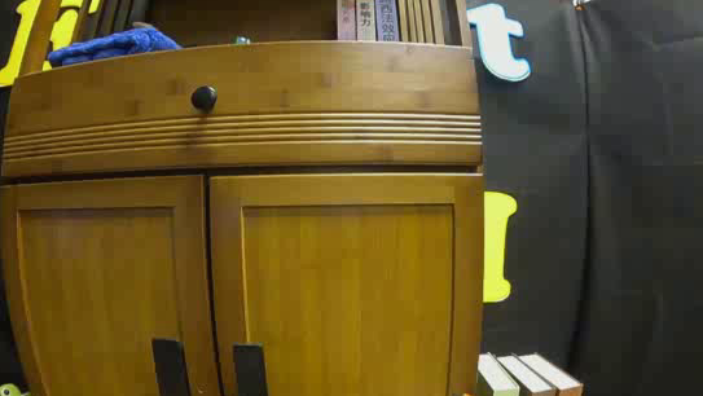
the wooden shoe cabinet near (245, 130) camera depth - 404mm
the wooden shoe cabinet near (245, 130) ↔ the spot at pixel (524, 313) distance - 971mm
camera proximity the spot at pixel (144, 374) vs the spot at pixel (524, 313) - the spot at pixel (144, 374)
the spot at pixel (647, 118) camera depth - 850mm
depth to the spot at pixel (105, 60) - 403mm
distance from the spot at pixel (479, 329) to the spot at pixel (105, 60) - 545mm
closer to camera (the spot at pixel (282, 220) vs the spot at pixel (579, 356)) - the spot at pixel (282, 220)
